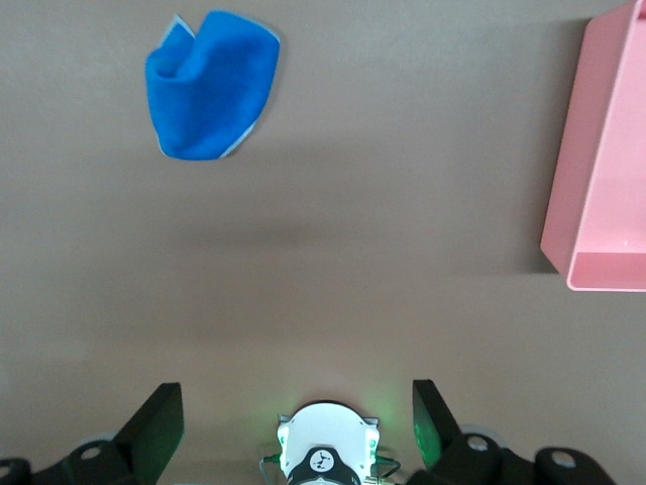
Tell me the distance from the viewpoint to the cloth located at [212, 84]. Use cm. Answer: 47
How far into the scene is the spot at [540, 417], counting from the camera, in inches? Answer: 27
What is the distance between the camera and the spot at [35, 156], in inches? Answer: 22
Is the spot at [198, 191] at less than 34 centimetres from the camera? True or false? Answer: false
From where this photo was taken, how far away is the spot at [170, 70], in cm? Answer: 46
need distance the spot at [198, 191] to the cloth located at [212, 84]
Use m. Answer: 0.16
